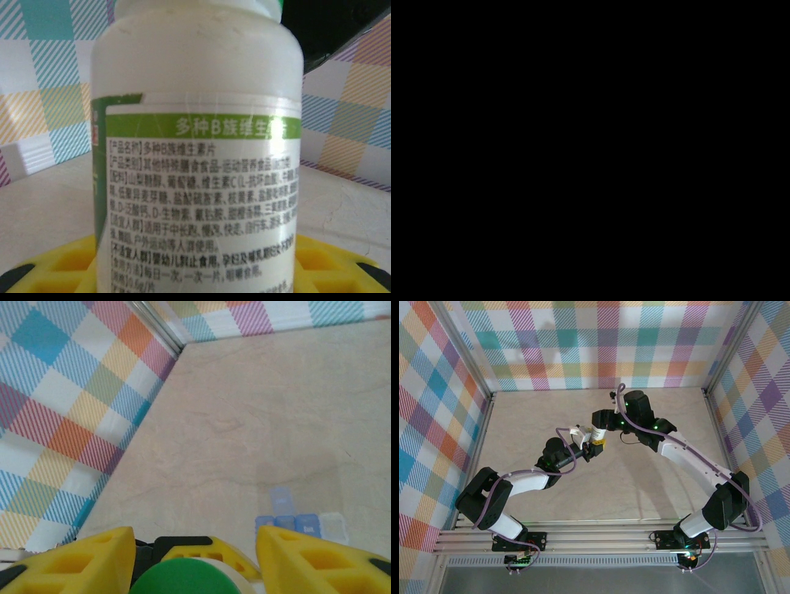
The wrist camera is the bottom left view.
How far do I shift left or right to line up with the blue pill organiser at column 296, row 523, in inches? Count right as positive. 5.4
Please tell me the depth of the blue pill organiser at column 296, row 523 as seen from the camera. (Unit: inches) 12.6
